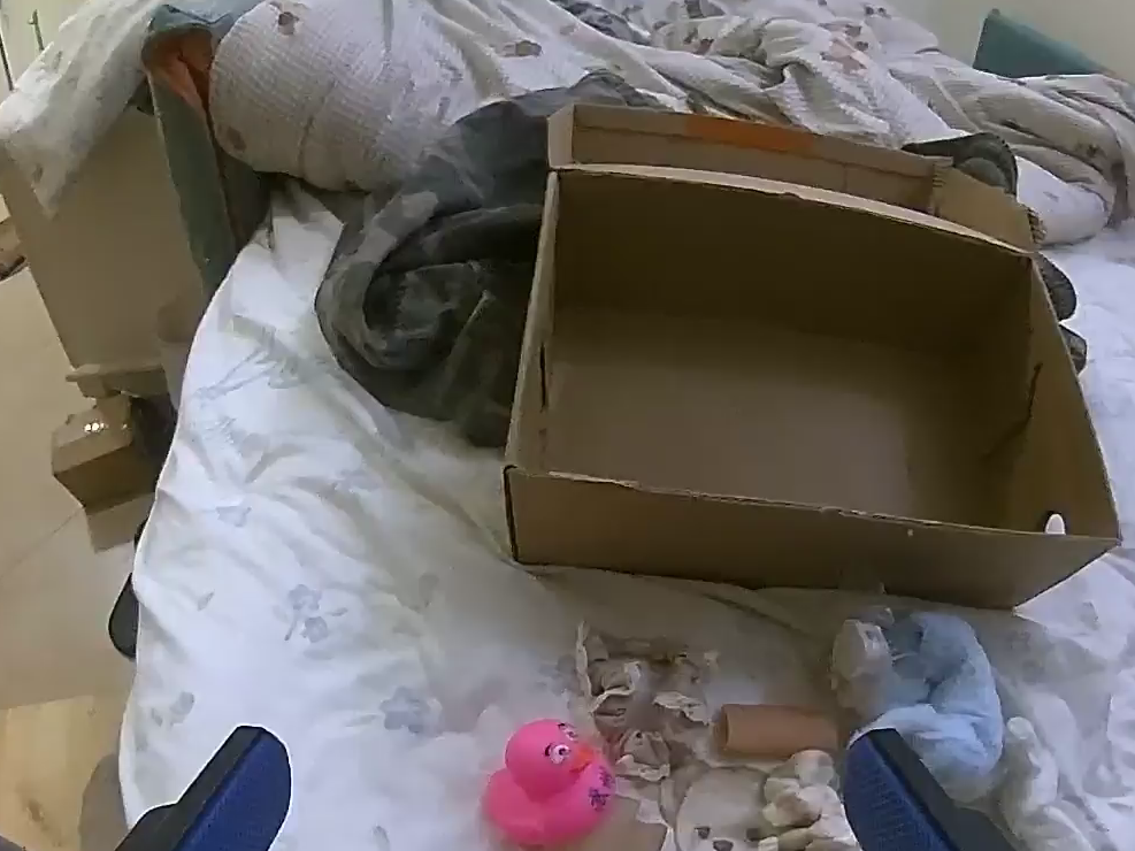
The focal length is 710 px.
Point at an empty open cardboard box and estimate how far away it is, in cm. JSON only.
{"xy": [804, 541], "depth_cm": 28.2}
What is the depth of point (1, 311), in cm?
134.1
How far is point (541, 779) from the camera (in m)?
0.234
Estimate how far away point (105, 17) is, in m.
0.527
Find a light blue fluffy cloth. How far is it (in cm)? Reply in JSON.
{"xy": [953, 684], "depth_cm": 26.0}
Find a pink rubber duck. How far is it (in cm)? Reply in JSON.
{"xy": [545, 787], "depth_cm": 23.5}
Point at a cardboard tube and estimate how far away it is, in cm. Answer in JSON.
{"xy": [775, 729], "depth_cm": 28.0}
